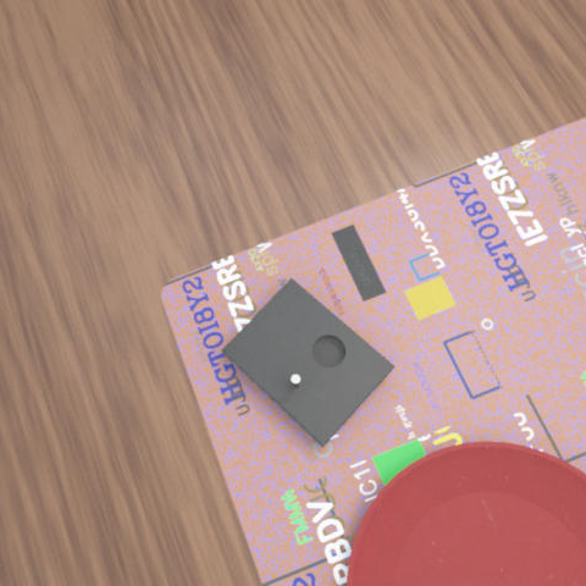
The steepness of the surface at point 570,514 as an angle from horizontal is 21 deg.
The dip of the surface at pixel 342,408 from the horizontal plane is 0 deg.
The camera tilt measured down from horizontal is 72 deg.
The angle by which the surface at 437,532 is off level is 0 deg.
